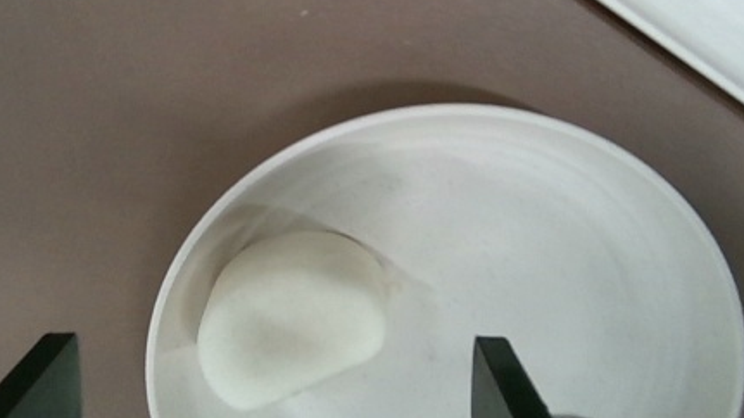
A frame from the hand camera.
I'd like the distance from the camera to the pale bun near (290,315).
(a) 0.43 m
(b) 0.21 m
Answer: (b) 0.21 m
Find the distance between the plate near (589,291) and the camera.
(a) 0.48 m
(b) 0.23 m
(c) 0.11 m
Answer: (b) 0.23 m
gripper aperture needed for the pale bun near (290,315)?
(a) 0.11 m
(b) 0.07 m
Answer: (b) 0.07 m
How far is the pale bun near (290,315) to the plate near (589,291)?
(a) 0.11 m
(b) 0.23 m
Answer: (a) 0.11 m
